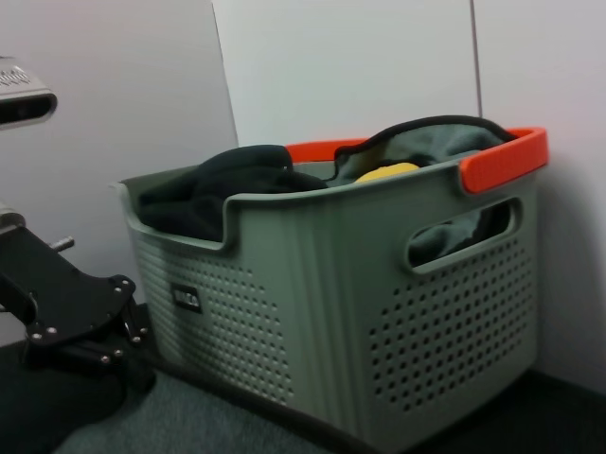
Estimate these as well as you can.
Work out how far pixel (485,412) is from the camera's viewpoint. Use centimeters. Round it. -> 43 cm from the camera.
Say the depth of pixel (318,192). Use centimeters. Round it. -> It's roughly 33 cm from the lens.
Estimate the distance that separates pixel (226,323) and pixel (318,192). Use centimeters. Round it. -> Just about 16 cm.
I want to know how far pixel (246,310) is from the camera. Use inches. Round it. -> I'd say 16 in.
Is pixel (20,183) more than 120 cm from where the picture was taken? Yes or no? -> no
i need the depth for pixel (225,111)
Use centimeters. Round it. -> Estimated at 83 cm.
